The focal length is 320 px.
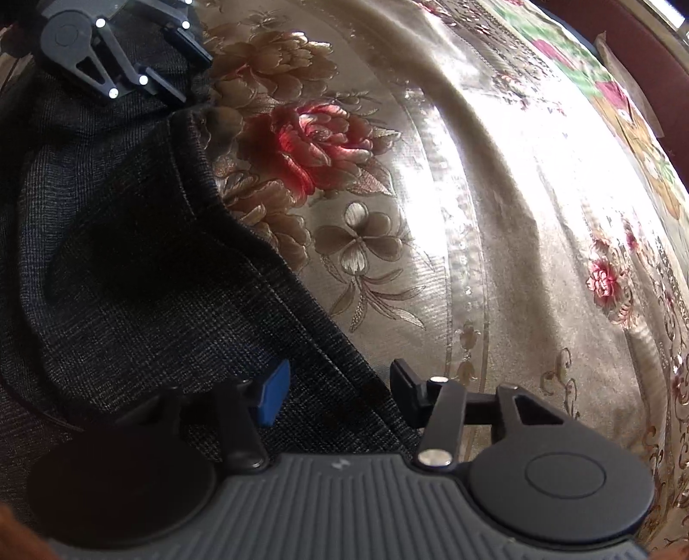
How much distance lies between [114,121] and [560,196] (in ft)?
1.235

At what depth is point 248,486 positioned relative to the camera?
0.160ft

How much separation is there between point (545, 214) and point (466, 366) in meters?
0.148

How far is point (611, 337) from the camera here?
0.206 m

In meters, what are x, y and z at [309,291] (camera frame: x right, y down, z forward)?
(-0.016, 0.000, 0.165)

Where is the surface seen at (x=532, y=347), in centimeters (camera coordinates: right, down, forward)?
(13.3, 3.9, 19.2)

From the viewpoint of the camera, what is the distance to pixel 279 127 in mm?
195

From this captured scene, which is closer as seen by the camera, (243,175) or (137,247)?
(137,247)

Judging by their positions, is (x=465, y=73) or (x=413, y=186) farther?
(x=465, y=73)

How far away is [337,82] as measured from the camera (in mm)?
217

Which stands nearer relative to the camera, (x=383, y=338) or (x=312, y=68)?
(x=383, y=338)

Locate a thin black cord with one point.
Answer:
(38, 414)

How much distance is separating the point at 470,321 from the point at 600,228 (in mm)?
199

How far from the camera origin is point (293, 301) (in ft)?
0.494

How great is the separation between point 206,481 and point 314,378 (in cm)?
9.3

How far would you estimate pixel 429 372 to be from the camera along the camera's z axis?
0.572ft

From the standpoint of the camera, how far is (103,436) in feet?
0.176

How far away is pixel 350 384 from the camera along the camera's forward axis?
140 millimetres
